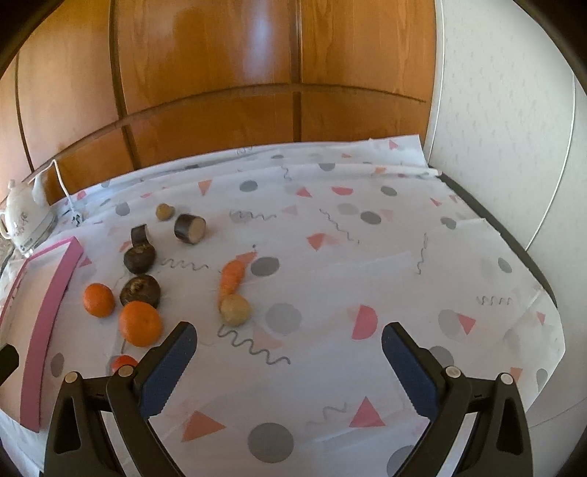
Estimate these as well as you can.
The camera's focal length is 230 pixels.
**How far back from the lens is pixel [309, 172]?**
13.9 inches

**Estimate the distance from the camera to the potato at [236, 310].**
7.0 inches

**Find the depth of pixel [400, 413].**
4.8 inches

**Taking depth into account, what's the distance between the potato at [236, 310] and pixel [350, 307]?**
4.0 inches

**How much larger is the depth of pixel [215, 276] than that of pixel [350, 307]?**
1.2 inches

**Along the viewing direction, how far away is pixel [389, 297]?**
7.9 inches

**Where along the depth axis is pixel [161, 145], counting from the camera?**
15.6 inches

